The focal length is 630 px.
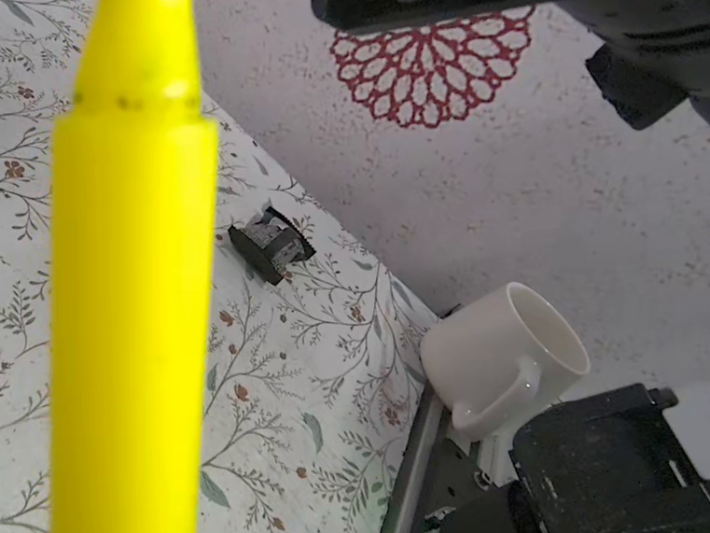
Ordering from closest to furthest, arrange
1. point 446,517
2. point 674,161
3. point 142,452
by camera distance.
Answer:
point 142,452
point 446,517
point 674,161

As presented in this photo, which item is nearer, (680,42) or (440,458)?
(680,42)

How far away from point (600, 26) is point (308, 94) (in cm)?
54.9

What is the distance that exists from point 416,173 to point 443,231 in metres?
0.061

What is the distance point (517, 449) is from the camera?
403 millimetres

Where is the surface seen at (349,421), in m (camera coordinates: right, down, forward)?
(-0.009, 0.103, 0.473)

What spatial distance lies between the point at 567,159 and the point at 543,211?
4.8 centimetres

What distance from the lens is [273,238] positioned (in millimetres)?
511

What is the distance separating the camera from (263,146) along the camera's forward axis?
708 millimetres

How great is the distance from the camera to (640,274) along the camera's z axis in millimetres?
676

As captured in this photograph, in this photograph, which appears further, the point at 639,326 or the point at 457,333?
the point at 639,326

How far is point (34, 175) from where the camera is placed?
0.387 metres

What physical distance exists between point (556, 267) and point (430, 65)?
211 millimetres

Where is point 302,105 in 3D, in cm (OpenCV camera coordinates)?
(-5.9, -16.0, 68.4)

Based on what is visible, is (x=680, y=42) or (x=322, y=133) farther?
(x=322, y=133)

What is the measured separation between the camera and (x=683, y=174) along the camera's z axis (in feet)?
2.106

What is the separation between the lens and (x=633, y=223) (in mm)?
662

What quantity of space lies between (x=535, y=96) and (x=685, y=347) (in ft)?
0.799

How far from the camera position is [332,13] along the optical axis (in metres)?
0.147

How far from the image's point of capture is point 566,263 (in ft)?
2.248

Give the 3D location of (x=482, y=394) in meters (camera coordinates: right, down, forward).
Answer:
(0.086, 0.091, 0.548)

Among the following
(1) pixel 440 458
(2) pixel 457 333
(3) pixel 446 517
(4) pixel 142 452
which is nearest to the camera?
(4) pixel 142 452

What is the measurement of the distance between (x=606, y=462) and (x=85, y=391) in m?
0.366
